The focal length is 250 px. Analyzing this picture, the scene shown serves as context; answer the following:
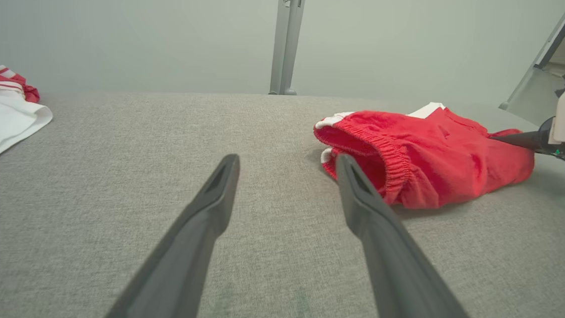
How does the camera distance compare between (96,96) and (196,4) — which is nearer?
(96,96)

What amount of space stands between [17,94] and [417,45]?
0.927m

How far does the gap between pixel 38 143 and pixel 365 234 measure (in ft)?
1.037

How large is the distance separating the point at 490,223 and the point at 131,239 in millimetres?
312

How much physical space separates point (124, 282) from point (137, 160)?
0.118 m

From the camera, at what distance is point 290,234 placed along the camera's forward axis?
0.191 meters

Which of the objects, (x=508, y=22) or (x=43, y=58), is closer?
(x=43, y=58)

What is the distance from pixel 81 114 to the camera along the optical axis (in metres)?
0.285

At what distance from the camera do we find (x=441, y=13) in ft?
2.290

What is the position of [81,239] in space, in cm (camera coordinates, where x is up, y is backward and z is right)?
(-5.6, -16.6, -13.9)

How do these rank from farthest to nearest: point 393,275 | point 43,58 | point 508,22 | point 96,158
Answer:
point 508,22 > point 43,58 > point 96,158 > point 393,275

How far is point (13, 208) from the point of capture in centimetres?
17.5

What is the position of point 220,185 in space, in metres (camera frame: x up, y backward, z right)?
(-0.009, -0.085, -0.021)

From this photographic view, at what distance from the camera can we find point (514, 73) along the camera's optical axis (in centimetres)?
90.0

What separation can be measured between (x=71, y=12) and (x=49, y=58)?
13.0cm

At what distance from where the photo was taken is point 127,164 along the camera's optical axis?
22.4cm

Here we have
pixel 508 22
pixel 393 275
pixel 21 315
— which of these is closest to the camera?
pixel 393 275

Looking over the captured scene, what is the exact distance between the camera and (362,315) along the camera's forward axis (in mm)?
156

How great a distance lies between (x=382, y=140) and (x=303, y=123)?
0.467 feet

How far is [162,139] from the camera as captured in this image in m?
0.260

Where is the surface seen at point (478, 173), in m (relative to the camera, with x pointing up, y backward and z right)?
(-0.014, -0.231, 0.190)

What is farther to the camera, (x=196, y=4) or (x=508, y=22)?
(x=508, y=22)

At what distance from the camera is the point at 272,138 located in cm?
28.6
